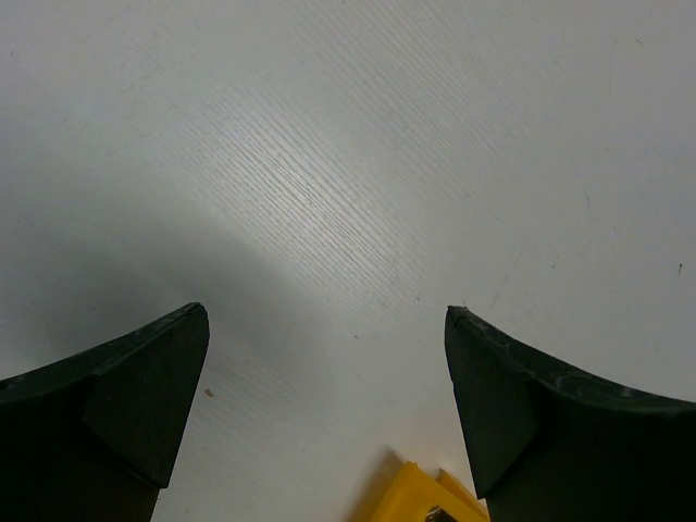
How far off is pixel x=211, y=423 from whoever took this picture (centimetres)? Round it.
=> 27 centimetres
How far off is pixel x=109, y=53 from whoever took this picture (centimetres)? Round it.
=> 23 centimetres
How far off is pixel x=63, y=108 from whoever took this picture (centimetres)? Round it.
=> 23 centimetres
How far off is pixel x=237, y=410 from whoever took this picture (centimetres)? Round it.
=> 27 centimetres
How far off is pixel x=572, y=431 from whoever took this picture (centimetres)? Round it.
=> 7 centimetres
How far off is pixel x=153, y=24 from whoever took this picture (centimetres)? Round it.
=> 24 centimetres
